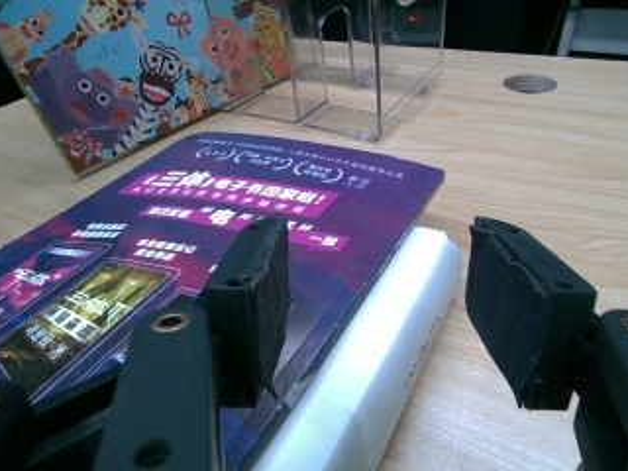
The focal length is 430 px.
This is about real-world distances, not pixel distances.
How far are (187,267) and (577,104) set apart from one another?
1.161 ft

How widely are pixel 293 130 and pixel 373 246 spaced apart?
22.3cm

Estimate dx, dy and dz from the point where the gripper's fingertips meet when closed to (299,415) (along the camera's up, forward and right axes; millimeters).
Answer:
(-50, 23, -21)

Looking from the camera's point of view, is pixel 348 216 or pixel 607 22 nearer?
pixel 348 216

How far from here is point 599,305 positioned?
7.67 inches

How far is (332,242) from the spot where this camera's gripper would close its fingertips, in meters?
0.08

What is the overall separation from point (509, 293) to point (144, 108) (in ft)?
1.20

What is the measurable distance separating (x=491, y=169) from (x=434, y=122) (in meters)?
0.09

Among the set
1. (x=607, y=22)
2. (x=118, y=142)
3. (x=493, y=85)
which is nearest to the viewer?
(x=118, y=142)

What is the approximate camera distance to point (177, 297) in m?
0.17

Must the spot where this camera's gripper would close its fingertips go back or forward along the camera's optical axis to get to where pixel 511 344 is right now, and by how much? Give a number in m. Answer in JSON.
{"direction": "back", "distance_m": 0.030}

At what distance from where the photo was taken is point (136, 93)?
365mm

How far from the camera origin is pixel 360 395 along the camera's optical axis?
0.456ft

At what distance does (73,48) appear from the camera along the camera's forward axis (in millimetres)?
325

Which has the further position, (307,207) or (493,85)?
(493,85)

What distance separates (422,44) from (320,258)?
266mm

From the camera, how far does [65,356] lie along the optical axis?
0.16m

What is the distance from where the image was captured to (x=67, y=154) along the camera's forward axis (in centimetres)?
34.2

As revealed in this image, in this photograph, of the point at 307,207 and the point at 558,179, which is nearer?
the point at 307,207

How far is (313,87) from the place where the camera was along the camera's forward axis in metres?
0.37

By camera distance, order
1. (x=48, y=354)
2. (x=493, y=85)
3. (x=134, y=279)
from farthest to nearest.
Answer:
(x=493, y=85) > (x=134, y=279) > (x=48, y=354)

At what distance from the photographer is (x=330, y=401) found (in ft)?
0.45

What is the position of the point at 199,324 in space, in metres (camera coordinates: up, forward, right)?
(-0.014, 0.071, -0.018)

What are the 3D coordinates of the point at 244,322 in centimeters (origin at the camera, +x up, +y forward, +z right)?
(-1.5, 7.5, -1.2)

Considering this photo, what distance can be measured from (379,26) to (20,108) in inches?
17.63

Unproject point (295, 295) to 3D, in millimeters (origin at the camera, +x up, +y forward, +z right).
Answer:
(-23, 165, -7)

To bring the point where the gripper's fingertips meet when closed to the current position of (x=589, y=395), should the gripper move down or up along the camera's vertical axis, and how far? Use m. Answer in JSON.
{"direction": "down", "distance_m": 0.020}
